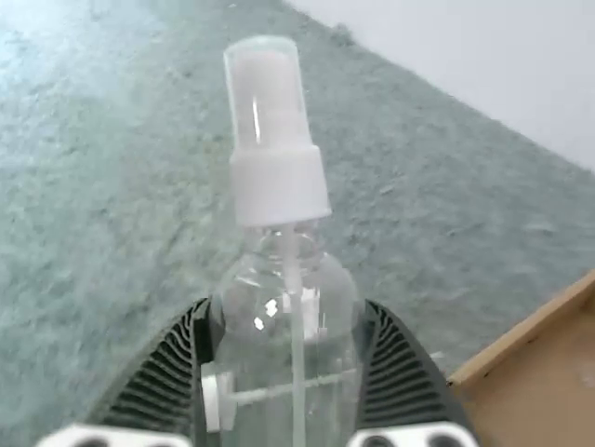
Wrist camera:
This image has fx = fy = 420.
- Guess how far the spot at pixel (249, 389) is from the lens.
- 4.5 inches
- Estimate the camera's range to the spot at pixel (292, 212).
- 4.2 inches
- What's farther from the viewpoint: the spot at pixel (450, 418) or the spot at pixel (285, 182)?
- The spot at pixel (285, 182)
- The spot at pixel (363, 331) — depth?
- 4.7 inches
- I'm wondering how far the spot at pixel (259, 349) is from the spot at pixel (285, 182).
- 1.8 inches
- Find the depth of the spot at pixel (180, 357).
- 3.9 inches
